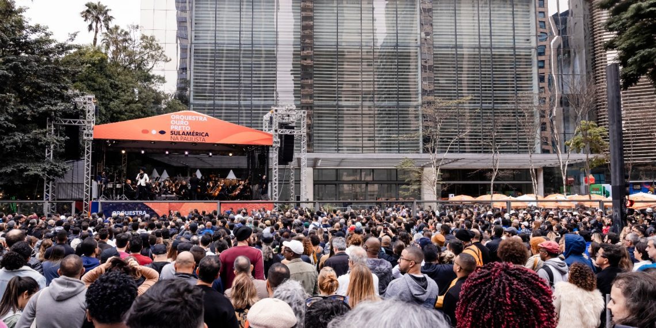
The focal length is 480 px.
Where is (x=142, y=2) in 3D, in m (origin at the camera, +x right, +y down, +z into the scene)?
(-14.68, -12.81, 37.91)

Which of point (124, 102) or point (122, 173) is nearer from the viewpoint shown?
point (122, 173)

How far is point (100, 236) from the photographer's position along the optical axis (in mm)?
7863

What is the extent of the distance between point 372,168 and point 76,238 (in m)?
32.5

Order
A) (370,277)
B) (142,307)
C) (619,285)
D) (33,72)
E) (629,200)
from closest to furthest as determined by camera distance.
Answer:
(142,307) → (619,285) → (370,277) → (629,200) → (33,72)

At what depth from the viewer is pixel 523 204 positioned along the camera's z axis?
19.5 m

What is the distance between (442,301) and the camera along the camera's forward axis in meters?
4.65

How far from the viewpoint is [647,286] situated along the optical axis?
2893 millimetres

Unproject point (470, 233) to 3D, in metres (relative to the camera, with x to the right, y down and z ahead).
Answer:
(2.12, 1.04, 7.12)

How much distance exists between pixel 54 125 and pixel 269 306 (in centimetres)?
2528

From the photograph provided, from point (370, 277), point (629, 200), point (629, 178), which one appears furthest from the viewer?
point (629, 178)

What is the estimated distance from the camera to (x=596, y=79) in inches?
1533

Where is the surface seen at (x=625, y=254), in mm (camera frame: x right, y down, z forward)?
(3250, 991, 5223)

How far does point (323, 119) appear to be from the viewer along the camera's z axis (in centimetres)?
3688

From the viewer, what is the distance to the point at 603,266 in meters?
5.14

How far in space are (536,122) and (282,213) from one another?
27647 mm

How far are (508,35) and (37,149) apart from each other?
33.5 meters

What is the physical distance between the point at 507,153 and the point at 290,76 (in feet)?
58.6

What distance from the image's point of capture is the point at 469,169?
39.7 metres

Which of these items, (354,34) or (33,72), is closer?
(33,72)

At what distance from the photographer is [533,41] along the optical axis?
38125 mm

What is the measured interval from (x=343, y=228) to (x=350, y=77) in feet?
91.1
